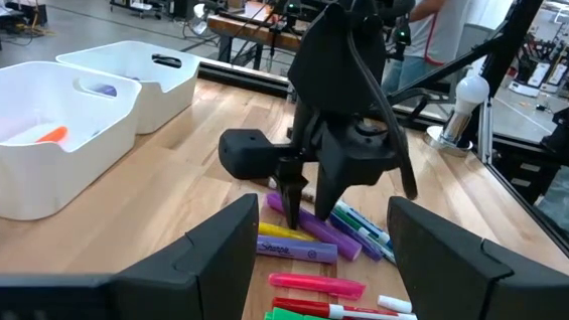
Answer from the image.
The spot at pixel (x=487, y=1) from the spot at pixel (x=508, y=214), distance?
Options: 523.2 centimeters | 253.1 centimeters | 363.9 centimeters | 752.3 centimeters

363.9 centimeters

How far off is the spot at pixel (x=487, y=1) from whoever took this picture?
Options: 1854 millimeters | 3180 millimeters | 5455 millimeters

3180 millimeters

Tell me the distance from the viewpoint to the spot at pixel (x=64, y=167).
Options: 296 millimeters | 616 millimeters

296 millimeters

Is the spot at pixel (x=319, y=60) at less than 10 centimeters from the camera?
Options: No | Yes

No

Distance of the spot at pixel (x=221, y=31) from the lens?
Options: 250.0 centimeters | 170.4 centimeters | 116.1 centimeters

170.4 centimeters

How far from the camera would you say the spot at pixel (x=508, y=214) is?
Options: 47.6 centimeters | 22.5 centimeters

47.6 centimeters

